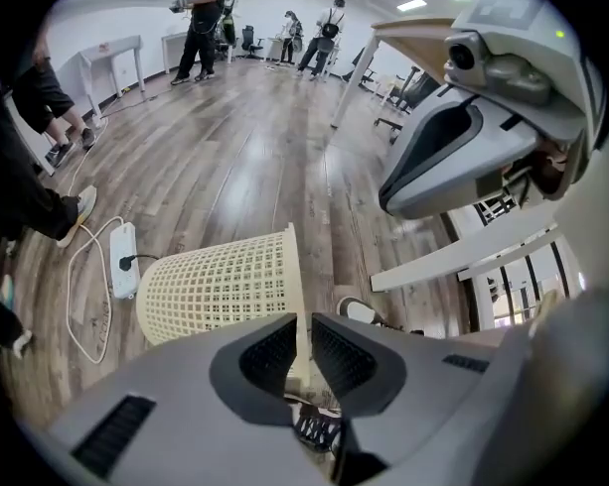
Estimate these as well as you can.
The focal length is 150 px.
[request] Estimate the distance from the camera to the spot at (387, 223). Say it as you would aloud.
[reply] Sixty-three centimetres
[request] is the spot at (439, 230) further away than 30 centimetres from cam
[reply] Yep
[request] how far apart the spot at (387, 223) and the spot at (439, 230)
Say it as you would aloud.
[reply] Fifty-two centimetres
[request] At what distance from the camera does the spot at (358, 217) appear? Say it as you would aloud.
[reply] Fifty-nine centimetres
[request] Estimate how far from the lens the spot at (230, 153) is. Say it as you would aloud.
[reply] Fifty-six centimetres
[request] Please tell me the depth of the spot at (381, 248) as seen from the camera. Say it as you would aloud.
[reply] Fifty-five centimetres
